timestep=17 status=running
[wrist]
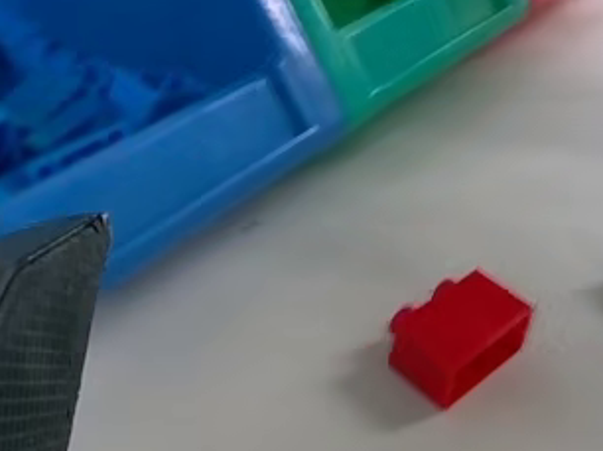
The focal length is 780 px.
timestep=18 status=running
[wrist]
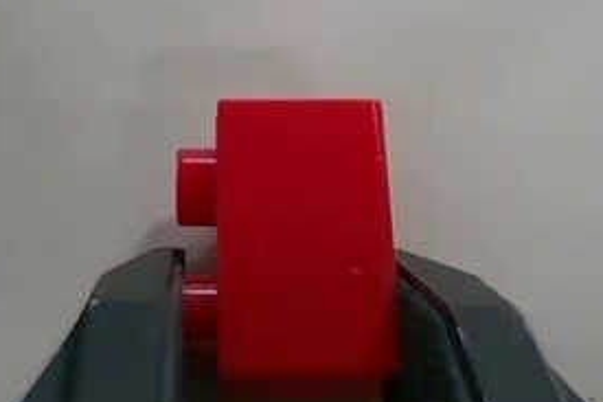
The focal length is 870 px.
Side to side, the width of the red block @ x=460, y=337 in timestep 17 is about 24 mm.
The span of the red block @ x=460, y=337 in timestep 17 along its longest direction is 36 mm.
